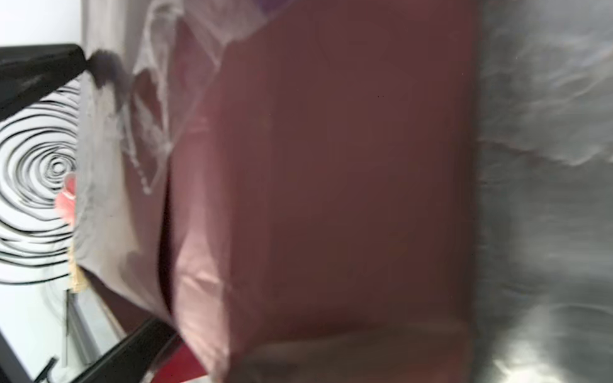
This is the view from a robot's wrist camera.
Which one is more distant from the lens: the spot at pixel (609, 331) or the spot at pixel (498, 200)? The spot at pixel (498, 200)
From the camera, how far is the spot at pixel (547, 250)? A rough figure will do. Approx. 0.10 metres
From this vantage point, how far off is the spot at pixel (576, 335)? A rough figure will do. Approx. 0.10 metres
Estimate depth: the spot at pixel (591, 351). A rough figure will do. Approx. 0.09 metres
Estimate depth: the spot at pixel (499, 82). A rough figure will do. Approx. 0.11 metres
